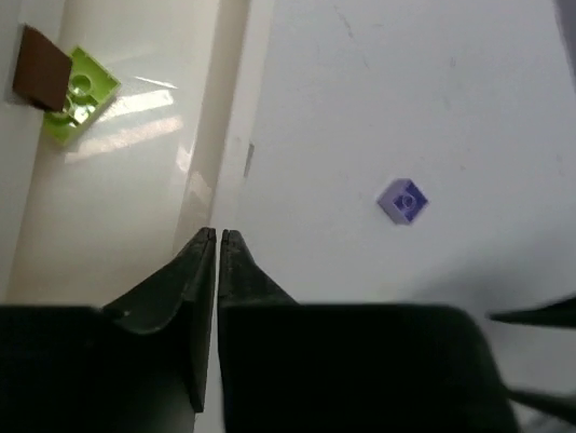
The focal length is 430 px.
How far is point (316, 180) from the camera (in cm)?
39.5
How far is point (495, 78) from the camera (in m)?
0.46
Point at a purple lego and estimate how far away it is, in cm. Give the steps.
Position in the image: (403, 200)
Endpoints: (388, 186), (417, 215)
Size in the image = √((417 − 388)² + (215 − 186)²) = 41 px
Real size ≈ 3.9 cm
Distance = focal length × real size / size in the image = 430 × 3.9 / 41 = 40.9 cm
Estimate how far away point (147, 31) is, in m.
0.27
